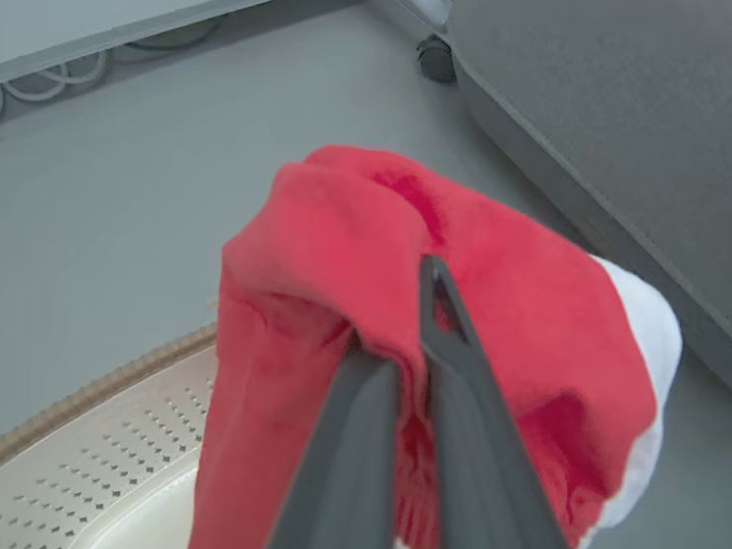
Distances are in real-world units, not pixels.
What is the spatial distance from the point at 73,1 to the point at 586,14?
46.4 centimetres

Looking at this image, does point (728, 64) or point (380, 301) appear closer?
point (380, 301)

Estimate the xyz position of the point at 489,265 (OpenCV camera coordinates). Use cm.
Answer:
(2.6, -0.2, 9.9)

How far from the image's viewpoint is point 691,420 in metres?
0.435

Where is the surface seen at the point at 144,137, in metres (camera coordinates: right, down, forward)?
(-0.241, -0.152, 0.543)

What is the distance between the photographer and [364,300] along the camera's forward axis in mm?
79

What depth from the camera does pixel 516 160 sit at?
499 mm

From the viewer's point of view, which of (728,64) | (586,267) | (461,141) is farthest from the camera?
(461,141)

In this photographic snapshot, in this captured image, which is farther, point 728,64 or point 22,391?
point 22,391

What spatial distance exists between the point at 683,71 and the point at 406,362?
333mm

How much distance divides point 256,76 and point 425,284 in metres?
0.592

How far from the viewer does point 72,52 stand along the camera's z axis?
0.501 meters

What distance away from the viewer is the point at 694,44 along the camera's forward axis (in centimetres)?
27.6

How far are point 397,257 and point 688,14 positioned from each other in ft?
1.048

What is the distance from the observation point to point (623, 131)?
13.65 inches

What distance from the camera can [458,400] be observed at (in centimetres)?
6.6

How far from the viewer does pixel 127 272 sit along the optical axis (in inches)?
18.52

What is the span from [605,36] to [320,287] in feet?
1.157

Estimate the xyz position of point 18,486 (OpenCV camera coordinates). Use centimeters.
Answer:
(-18.6, 11.4, 28.1)

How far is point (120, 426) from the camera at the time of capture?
30.7cm

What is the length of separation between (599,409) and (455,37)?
1.560 feet

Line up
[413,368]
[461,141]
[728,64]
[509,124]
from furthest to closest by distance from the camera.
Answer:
[461,141]
[509,124]
[728,64]
[413,368]

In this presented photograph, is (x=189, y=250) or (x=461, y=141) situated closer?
(x=189, y=250)
